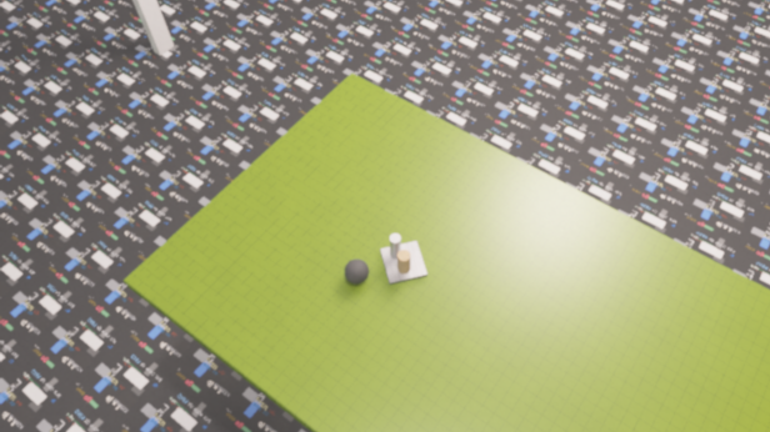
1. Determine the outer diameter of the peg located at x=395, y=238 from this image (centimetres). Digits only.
2
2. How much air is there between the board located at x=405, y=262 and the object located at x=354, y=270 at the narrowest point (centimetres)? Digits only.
3
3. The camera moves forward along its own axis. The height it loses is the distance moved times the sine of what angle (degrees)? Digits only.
56
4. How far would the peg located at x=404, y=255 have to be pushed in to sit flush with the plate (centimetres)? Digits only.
5
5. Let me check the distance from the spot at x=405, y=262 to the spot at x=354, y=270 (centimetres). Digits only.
9
